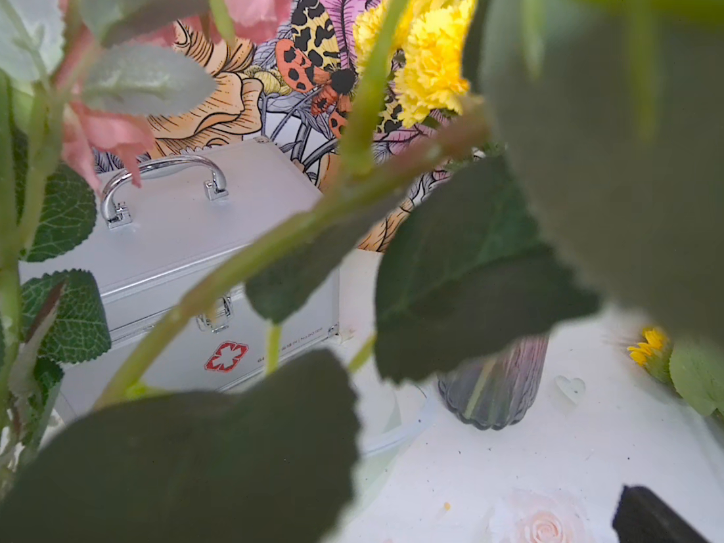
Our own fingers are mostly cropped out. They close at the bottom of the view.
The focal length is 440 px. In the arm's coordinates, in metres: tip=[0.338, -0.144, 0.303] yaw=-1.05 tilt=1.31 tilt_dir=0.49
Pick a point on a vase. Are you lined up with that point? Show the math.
Vase: pixel (489, 391)
Spot straight below the gripper: (408, 518)
Offset right in the image: about 0.101 m
Offset up in the image: about 0.196 m
Image right, in the arm's axes = (cos(yaw), sin(yaw)) = (cos(-1.05), sin(-1.05)) = (0.498, -0.867)
Image up, in the arm's axes = (-sin(yaw), cos(yaw)) = (0.867, 0.498)
Move = offset right * image right + offset up * image up = 0.101 * (0.498, -0.867) + 0.196 * (0.867, 0.498) = (0.220, 0.010) m
Goal = tip + move = (0.338, -0.144) + (0.220, 0.010) = (0.558, -0.134) m
Distance to move = sqrt(0.220^2 + 0.010^2) = 0.220 m
Lined up (within 0.02 m)? 0.220 >= 0.02, so no
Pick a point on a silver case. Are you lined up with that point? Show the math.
Silver case: pixel (152, 257)
Spot straight below the gripper: (408, 518)
Offset right in the image: about -0.183 m
Offset up in the image: about 0.222 m
Image right, in the arm's axes = (cos(yaw), sin(yaw)) = (cos(-1.05), sin(-1.05)) = (0.498, -0.867)
Image up, in the arm's axes = (-sin(yaw), cos(yaw)) = (0.867, 0.498)
Move = offset right * image right + offset up * image up = -0.183 * (0.498, -0.867) + 0.222 * (0.867, 0.498) = (0.101, 0.269) m
Goal = tip + move = (0.338, -0.144) + (0.101, 0.269) = (0.439, 0.125) m
Distance to move = sqrt(0.101^2 + 0.269^2) = 0.287 m
Lined up (within 0.02 m)? 0.287 >= 0.02, so no
